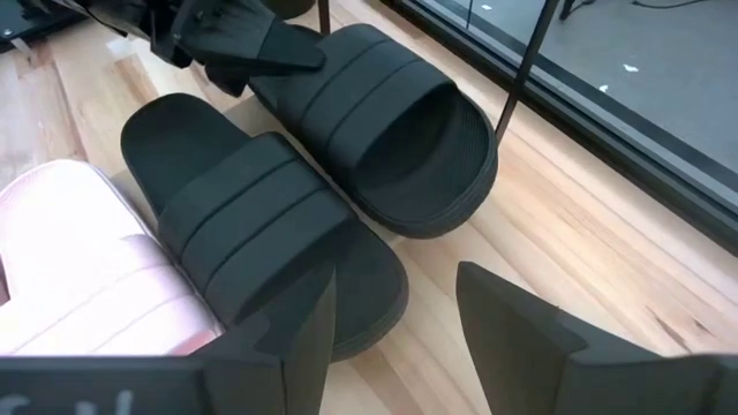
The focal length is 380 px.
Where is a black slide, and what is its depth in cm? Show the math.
Pixel: (408, 182)
Opposite edges: (325, 61), (473, 212)
Size in the image = √((473 − 325)² + (212 − 61)²) = 211 px
Physical size ≈ 12.2 cm
Distance = focal length × physical size / size in the image = 380 × 12.2 / 211 = 22.0 cm
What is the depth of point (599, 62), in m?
1.588
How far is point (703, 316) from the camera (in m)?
0.251
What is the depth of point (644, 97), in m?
1.470
